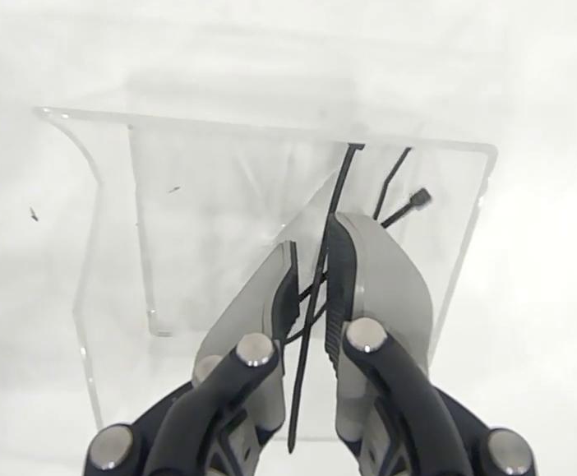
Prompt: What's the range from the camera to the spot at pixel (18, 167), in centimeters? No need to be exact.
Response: approximately 11 cm

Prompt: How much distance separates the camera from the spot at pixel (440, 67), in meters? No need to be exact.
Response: approximately 0.11 m

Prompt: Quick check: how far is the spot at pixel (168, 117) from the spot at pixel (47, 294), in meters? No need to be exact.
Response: approximately 0.08 m

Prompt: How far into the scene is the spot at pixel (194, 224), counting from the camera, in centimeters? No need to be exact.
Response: approximately 12 cm

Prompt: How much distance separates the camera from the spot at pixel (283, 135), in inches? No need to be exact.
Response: approximately 4 in

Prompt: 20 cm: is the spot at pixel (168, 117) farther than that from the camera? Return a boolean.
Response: false

